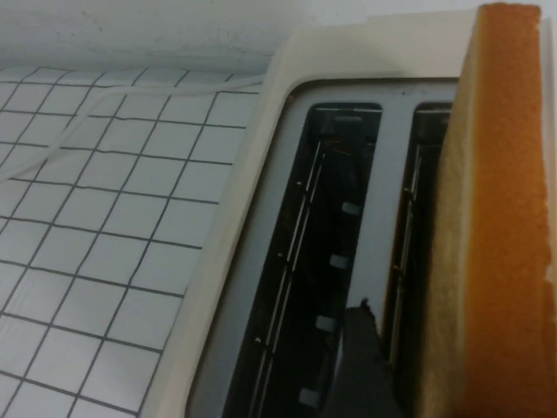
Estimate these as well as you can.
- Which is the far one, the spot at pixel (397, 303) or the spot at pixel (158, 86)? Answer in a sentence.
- It would be the spot at pixel (158, 86).
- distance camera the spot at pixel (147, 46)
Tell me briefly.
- 52.4 centimetres, roughly.
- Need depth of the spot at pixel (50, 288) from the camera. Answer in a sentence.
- Its depth is about 42.9 centimetres.
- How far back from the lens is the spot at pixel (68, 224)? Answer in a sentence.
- The camera is 46.6 centimetres from the spot at pixel (68, 224).
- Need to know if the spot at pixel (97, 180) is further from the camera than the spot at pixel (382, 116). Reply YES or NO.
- YES.
